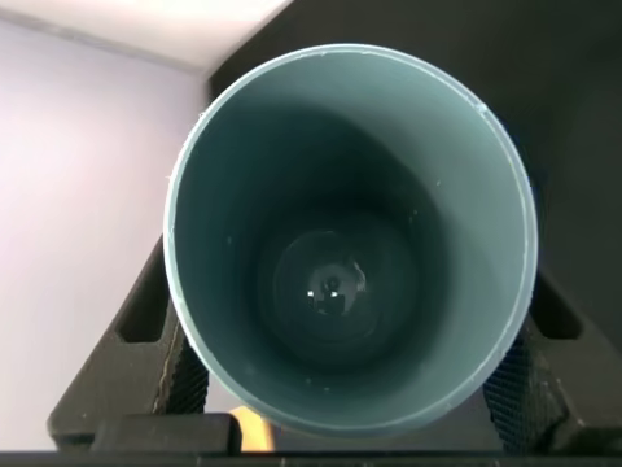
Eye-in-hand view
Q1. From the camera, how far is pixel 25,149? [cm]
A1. about 40.0 centimetres

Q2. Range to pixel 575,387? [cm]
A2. about 7.2 centimetres

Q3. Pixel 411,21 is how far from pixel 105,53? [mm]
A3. about 346 millimetres

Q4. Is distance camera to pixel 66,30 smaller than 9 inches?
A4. no

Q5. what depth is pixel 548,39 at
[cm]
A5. about 26.1 centimetres

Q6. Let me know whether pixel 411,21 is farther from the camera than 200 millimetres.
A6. yes

